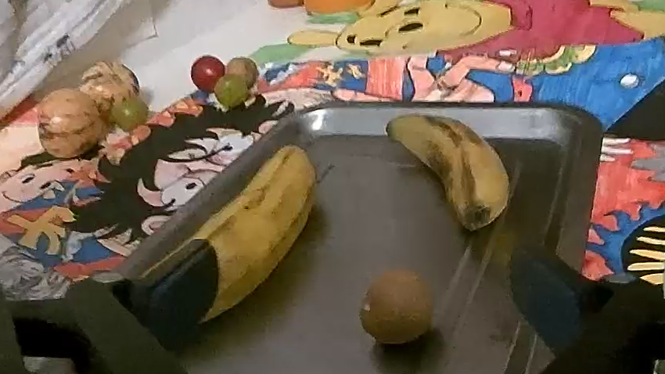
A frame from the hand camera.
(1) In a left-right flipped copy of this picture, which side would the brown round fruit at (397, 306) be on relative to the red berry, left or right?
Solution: Left.
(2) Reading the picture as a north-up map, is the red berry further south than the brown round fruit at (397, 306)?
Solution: No.
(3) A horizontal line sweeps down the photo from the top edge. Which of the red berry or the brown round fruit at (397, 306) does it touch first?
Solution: The red berry.
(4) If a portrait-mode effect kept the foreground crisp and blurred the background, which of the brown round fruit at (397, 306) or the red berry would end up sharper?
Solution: The brown round fruit.
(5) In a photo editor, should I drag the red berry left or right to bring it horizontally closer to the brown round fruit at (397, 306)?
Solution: Right.
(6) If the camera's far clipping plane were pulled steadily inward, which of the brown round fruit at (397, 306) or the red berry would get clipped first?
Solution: The red berry.
